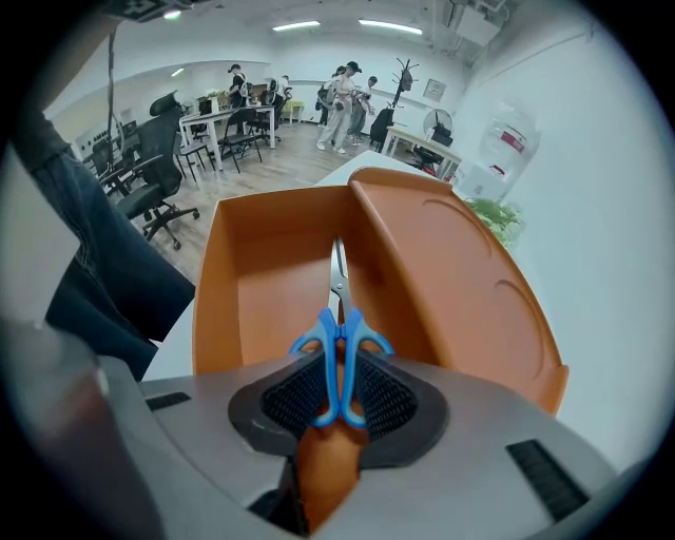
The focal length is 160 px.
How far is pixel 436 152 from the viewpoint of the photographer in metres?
1.384

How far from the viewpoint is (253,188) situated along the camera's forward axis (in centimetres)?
155.7

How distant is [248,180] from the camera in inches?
63.94

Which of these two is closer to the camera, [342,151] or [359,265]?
[359,265]

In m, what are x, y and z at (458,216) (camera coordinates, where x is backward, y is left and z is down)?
(-0.144, -0.128, -0.058)

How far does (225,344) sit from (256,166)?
2569 mm

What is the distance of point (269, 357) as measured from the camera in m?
0.109

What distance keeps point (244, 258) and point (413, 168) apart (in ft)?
1.789

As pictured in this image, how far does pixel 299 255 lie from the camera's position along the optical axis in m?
0.155

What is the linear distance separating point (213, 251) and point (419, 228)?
155mm

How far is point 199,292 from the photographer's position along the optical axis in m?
0.071

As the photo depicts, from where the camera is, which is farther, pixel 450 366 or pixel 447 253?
pixel 447 253

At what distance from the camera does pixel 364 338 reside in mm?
108

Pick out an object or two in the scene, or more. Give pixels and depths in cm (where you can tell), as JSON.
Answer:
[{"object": "scissors", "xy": [340, 349]}, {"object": "orange container", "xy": [265, 275], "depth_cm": 14.0}]

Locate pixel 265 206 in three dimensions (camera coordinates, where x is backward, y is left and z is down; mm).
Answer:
(-129, 66, -58)

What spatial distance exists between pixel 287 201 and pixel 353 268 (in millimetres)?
88

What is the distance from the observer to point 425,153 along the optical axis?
255.5 centimetres

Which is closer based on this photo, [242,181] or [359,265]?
[359,265]
